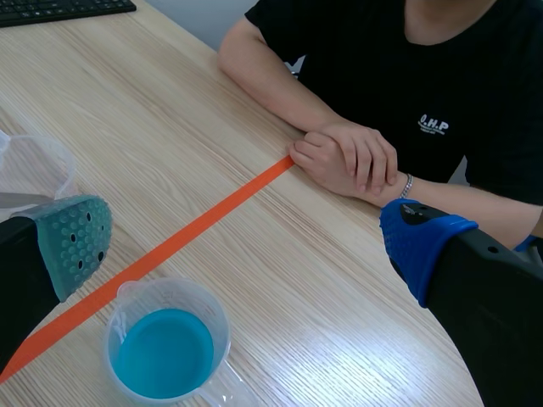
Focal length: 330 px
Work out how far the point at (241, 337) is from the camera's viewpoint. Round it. 35cm
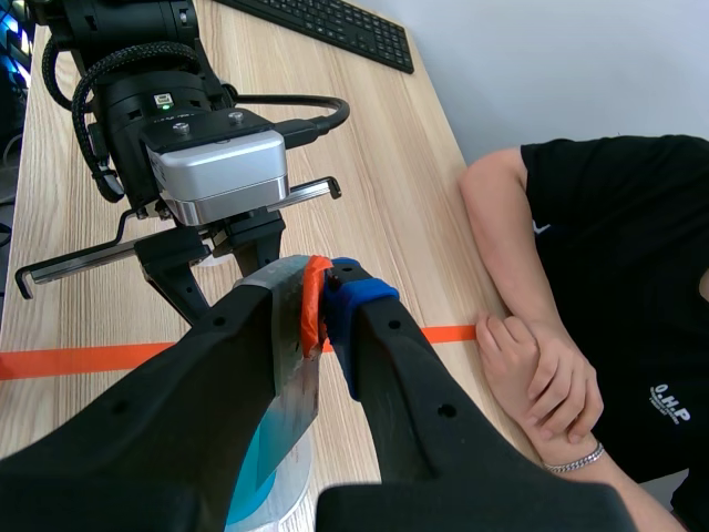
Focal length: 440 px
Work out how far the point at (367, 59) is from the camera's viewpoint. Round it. 74cm
